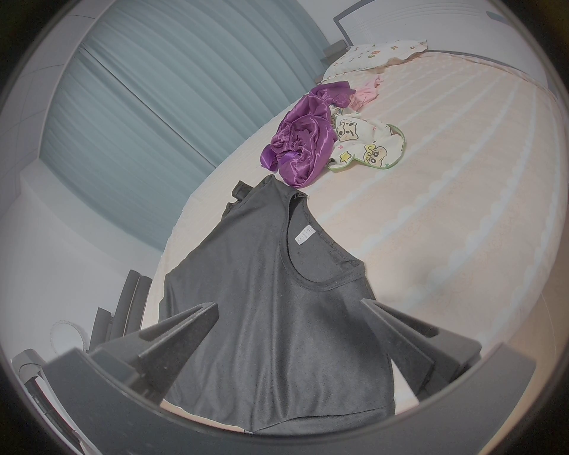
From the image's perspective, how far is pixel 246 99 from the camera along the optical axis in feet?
3.718

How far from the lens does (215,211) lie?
1.781 ft

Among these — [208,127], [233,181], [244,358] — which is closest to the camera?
[244,358]

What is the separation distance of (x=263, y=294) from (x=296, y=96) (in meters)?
1.691

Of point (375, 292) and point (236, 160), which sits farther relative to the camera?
point (236, 160)

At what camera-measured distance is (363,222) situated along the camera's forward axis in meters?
0.183

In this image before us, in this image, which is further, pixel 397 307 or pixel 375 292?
pixel 375 292

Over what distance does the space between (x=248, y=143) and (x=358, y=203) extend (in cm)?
97.9

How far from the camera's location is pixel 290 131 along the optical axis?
0.311 m

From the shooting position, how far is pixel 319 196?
0.257 meters

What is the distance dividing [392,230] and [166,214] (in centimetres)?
227.7

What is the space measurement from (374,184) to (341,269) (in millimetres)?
134

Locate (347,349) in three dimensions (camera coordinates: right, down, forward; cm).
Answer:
(5.9, 11.3, 11.5)

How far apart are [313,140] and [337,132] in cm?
4.6

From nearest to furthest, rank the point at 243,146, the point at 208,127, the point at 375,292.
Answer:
the point at 375,292 < the point at 243,146 < the point at 208,127

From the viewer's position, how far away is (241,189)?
0.403 metres

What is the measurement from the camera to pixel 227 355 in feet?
0.599

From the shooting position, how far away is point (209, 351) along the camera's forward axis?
0.669 feet

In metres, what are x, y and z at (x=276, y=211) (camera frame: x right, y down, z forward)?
(-0.014, -0.031, 0.291)

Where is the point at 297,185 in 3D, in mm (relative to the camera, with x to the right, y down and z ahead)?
(26, -85, 299)

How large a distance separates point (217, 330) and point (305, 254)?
0.200m

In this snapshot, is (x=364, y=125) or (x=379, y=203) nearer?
(x=379, y=203)

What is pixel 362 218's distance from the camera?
0.187m
